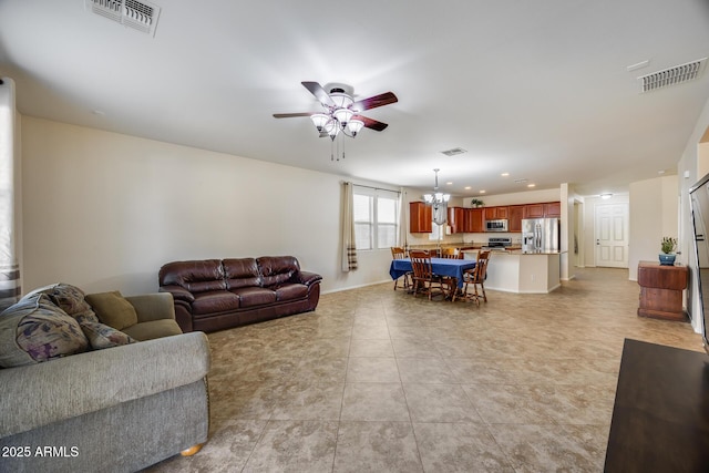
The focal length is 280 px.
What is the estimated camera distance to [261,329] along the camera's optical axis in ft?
12.5

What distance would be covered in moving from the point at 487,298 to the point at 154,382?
5.40m

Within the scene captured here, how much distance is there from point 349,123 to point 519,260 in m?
5.04

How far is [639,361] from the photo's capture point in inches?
44.8

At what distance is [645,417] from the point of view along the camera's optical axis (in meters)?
0.79

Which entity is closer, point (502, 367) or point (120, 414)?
point (120, 414)

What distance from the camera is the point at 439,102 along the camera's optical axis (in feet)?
9.10

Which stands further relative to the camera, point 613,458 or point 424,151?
point 424,151

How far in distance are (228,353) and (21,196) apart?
9.77ft

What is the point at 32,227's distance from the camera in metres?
3.22

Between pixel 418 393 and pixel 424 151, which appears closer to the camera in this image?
pixel 418 393

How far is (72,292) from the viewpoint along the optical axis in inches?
85.5

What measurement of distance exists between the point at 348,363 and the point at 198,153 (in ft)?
12.8

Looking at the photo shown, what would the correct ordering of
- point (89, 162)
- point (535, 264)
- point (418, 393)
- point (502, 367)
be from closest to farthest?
point (418, 393), point (502, 367), point (89, 162), point (535, 264)

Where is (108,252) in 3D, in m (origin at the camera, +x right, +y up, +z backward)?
(-3.26, -0.21, -3.66)

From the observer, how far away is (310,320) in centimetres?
415

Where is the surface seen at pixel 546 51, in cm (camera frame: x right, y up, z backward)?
(140, 135, -202)

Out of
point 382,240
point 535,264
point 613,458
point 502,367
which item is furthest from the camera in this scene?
point 382,240

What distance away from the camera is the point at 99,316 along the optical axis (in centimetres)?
241

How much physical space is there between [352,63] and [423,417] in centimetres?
267

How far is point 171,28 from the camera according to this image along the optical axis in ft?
5.99

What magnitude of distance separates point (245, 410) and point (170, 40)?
2.70 meters

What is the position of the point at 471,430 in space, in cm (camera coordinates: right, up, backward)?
(76, -126, -180)
